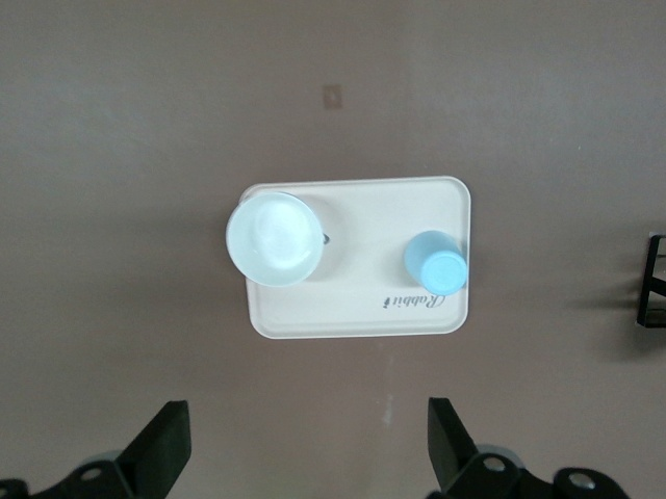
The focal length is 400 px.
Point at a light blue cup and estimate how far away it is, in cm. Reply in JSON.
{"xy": [435, 264], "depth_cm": 46.8}
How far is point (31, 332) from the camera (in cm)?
59.8
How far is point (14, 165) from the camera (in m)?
0.542
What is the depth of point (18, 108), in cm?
52.5
